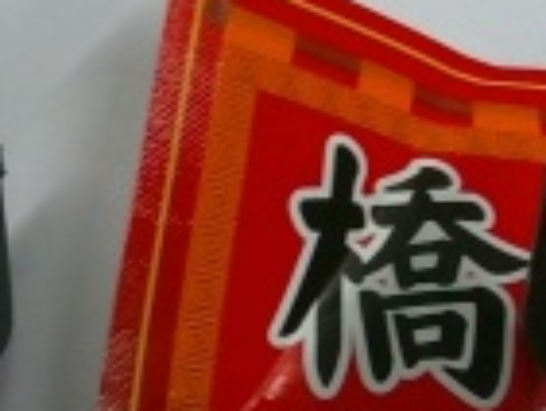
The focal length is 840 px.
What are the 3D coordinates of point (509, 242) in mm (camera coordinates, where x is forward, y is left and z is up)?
(112, -31, -5)

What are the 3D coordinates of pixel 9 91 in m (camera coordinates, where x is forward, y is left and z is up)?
(0.112, 0.036, 0.015)

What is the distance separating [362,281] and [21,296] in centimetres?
4.2

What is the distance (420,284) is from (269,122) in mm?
28

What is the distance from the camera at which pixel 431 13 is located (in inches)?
5.19

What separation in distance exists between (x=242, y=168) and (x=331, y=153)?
14 millimetres

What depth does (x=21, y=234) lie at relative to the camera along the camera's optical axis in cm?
10.5

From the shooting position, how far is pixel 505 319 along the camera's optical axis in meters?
0.107

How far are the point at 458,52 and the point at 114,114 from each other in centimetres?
5.0

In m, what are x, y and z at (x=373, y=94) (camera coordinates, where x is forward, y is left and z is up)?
(0.113, -0.013, 0.014)

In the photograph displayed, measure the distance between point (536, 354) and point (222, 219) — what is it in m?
0.043

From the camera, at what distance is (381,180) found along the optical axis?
11.1 centimetres

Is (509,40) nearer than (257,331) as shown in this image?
No

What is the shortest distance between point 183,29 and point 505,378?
0.186ft

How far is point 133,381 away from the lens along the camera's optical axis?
0.291ft

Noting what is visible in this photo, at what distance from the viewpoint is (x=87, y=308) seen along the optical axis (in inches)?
4.07

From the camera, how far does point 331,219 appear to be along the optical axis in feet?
0.347

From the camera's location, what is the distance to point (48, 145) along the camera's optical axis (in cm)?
11.0

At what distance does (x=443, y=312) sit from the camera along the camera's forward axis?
0.106m
